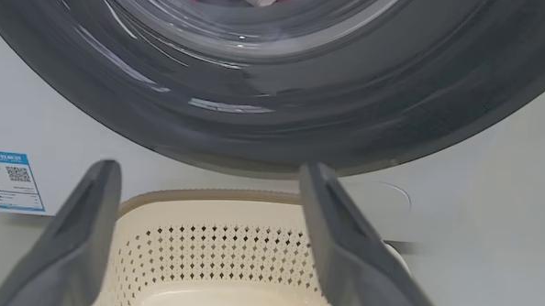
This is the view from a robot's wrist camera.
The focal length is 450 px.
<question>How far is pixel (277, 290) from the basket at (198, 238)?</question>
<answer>It's about 12.5 cm.</answer>
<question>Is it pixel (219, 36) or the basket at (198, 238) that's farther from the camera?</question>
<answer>The basket at (198, 238) is more distant.</answer>
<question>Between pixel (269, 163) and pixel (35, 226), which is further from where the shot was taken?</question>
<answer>Pixel (35, 226) is deeper.</answer>
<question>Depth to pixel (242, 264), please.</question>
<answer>Pixel (242, 264) sits about 55.5 cm away.</answer>
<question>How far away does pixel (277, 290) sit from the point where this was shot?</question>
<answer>Around 56.9 cm.</answer>
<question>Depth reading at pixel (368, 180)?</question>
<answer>It's roughly 53.9 cm from the lens.</answer>
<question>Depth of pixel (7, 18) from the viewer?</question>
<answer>Estimated at 34.9 cm.</answer>
